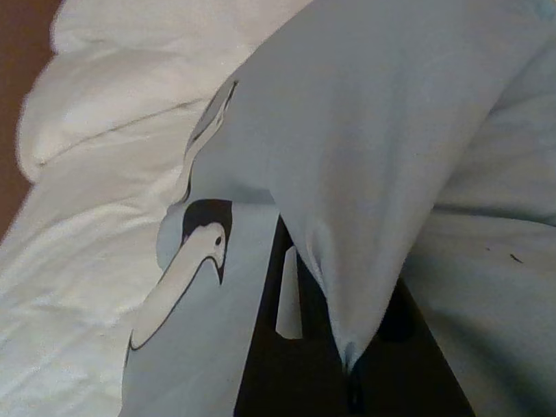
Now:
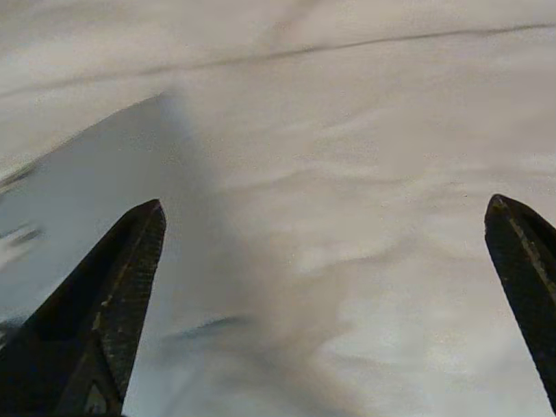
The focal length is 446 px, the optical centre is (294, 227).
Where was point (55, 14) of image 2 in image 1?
[99, 65]
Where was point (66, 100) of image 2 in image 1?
[112, 145]
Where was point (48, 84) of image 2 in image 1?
[97, 133]
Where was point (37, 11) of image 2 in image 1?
[86, 66]
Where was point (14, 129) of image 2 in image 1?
[73, 178]
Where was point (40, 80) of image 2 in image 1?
[90, 130]
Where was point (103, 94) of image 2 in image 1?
[141, 135]
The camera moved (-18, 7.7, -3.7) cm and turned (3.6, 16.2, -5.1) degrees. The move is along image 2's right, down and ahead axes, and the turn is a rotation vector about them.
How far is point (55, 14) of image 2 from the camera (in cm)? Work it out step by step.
In image 1: (99, 65)
Lens distortion: small
With the camera's turn undone = (99, 65) rotated by (-3.6, -16.2, 5.1) degrees = (-52, 45)
Parallax in x = -52 - 55 = -107 px
Pixels from centre = -52 - 294 = -346 px
Depth = (focal length * move right - pixels from centre * move ahead) / parallax = (446 * (-18) - (-346) * (-3.7)) / (-107) = (-8028 - 1280.2) / (-107) = -9308.2 / (-107) = 87.0 cm
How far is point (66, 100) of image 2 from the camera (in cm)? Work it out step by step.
In image 1: (112, 145)
Lens distortion: small
With the camera's turn undone = (112, 145) rotated by (-3.6, -16.2, 5.1) degrees = (-47, 137)
Parallax in x = -47 - 66 = -113 px
Pixels from centre = -47 - 294 = -341 px
Depth = (focal length * move right - pixels from centre * move ahead) / parallax = (446 * (-18) - (-341) * (-3.7)) / (-113) = (-8028 - 1261.7) / (-113) = -9289.7 / (-113) = 82.2 cm
